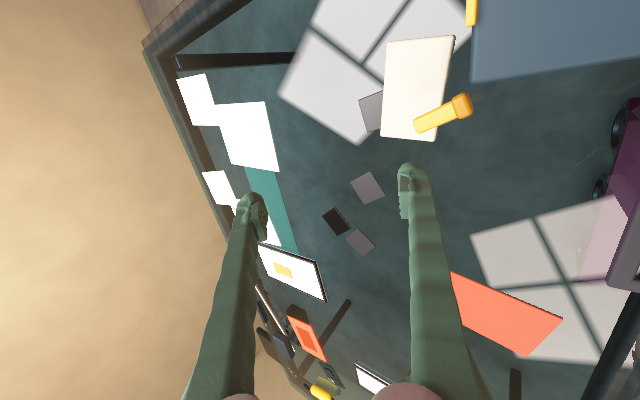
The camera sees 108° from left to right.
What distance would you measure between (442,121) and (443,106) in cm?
1.8

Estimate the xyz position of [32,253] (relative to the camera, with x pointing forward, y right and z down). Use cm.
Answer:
(162.6, -199.8, 37.2)

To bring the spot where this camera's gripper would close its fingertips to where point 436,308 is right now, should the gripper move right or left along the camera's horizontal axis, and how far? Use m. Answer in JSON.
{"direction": "right", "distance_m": 0.024}

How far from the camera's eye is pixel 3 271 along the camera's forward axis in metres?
1.537

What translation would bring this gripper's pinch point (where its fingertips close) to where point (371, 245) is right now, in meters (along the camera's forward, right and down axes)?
(0.382, 0.115, 0.114)

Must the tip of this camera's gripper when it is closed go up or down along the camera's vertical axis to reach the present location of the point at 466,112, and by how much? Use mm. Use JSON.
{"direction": "up", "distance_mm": 97}

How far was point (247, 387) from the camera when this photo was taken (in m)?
0.062

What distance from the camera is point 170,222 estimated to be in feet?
7.508

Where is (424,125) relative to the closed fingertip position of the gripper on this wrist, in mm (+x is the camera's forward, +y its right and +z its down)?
(137, 132, -93)

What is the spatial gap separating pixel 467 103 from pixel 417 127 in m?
0.062

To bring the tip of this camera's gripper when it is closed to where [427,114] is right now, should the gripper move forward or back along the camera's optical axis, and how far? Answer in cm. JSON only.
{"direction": "forward", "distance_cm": 13.0}

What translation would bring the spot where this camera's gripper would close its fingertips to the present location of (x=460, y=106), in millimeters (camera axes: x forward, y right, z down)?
(101, 158, -104)

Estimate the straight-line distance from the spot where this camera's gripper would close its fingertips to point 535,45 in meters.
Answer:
0.259

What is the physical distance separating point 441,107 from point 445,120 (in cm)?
1.7

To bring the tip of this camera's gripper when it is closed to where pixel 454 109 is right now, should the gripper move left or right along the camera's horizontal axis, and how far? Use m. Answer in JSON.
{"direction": "right", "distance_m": 0.155}

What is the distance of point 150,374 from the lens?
2285 mm

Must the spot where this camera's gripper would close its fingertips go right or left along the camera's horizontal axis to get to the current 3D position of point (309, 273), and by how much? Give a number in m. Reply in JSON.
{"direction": "left", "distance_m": 0.042}

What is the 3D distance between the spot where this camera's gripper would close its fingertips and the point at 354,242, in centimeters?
43.5

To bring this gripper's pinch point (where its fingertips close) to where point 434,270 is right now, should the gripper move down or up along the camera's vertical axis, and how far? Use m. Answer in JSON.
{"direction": "down", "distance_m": 0.028}

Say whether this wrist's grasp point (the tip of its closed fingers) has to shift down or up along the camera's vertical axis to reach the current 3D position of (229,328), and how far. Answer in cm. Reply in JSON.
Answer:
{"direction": "down", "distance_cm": 4.5}
